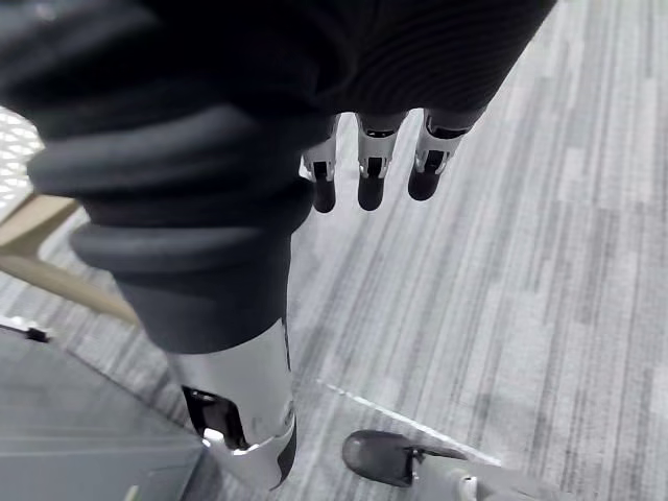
<question>How much extra distance from the camera does the spot at pixel (469, 297) have compared with the spot at pixel (70, 118)?</question>
<answer>Roughly 53.1 centimeters.</answer>
<question>Tell me how far into the scene the spot at pixel (637, 172) sits, measured from the camera.</question>
<answer>Roughly 57.9 centimeters.</answer>
<question>How far does the camera sit from the spot at pixel (236, 450)?</question>
<answer>Roughly 6.0 centimeters.</answer>
<question>Find the distance between the spot at pixel (486, 287) and the camera.</question>
<answer>Roughly 57.0 centimeters.</answer>
<question>is the spot at pixel (596, 38) further away than 200 centimeters from cam</question>
<answer>No.</answer>
